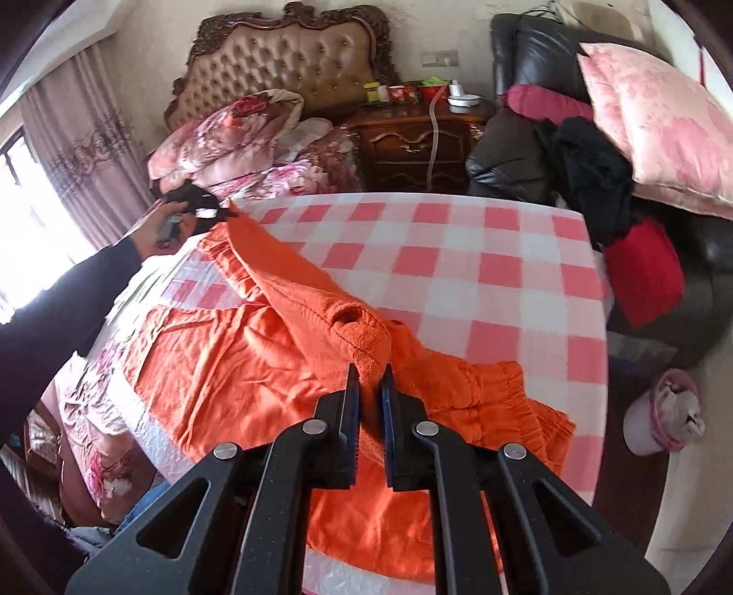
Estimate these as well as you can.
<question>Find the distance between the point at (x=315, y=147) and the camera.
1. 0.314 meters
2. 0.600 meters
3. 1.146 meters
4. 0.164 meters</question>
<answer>3</answer>
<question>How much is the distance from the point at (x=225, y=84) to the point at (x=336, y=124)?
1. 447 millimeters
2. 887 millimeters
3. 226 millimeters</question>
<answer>2</answer>
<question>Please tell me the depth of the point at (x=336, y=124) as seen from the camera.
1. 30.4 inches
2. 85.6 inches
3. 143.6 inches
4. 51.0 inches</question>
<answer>4</answer>
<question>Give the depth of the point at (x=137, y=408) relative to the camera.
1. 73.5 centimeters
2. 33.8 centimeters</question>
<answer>2</answer>
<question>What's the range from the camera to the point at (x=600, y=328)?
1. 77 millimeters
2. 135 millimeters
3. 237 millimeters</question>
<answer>3</answer>
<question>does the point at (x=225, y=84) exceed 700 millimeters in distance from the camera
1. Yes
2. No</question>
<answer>1</answer>
